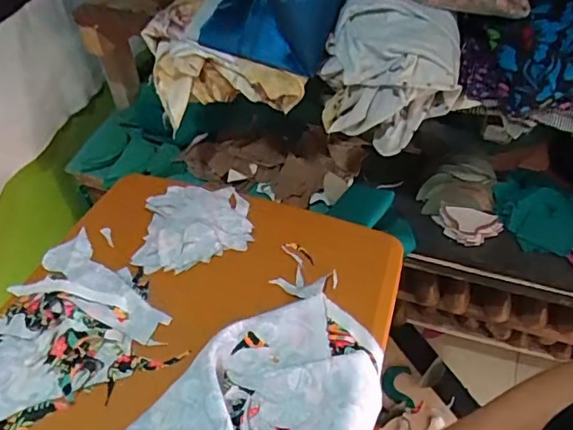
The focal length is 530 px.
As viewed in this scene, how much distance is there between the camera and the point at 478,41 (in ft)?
2.471

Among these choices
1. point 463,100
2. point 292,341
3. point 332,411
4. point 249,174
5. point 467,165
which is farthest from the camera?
point 249,174

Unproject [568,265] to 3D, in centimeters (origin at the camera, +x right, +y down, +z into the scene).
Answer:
(47.2, 8.4, 84.8)

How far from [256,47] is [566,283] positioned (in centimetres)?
61.7

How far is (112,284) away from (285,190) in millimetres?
389

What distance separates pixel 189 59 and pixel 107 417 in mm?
504

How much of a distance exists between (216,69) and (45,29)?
38.4 centimetres

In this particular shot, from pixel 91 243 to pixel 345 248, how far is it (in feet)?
1.214

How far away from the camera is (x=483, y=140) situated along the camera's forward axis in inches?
42.96

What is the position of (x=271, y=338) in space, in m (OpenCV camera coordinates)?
(-0.018, 0.154, 0.658)

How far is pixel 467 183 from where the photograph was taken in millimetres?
924

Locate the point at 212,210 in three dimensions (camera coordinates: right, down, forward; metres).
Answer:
(-0.110, -0.006, 0.807)

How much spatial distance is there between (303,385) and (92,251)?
0.383 meters

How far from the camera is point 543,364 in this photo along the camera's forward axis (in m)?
1.359

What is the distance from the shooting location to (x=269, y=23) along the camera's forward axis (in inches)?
30.23

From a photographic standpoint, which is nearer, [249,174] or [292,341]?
[292,341]

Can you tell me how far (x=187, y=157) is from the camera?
103.6cm

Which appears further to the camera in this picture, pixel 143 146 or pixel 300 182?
pixel 143 146

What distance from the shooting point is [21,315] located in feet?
2.288

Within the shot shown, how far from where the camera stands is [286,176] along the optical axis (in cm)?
103.3

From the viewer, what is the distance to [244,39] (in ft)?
2.574

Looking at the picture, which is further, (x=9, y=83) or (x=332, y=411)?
(x=9, y=83)

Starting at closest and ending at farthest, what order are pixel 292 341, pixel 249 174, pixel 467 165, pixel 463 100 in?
1. pixel 292 341
2. pixel 463 100
3. pixel 467 165
4. pixel 249 174
